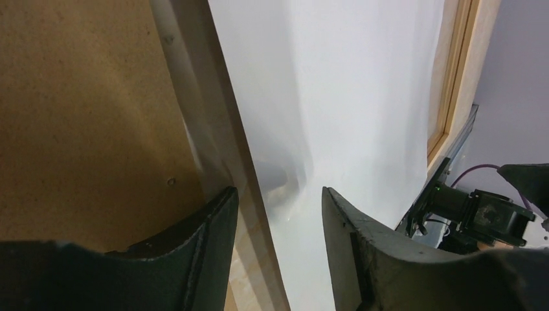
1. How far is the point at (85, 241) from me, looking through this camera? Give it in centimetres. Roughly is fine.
About 10 cm.
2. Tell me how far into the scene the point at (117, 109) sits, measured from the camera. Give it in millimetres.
About 99 mm.
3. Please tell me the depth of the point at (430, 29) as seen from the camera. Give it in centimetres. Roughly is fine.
About 30 cm.
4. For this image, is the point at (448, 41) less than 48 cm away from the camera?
Yes.
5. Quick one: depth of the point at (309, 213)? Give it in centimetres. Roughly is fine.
About 23 cm.
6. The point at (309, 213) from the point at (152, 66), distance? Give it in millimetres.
About 164 mm.
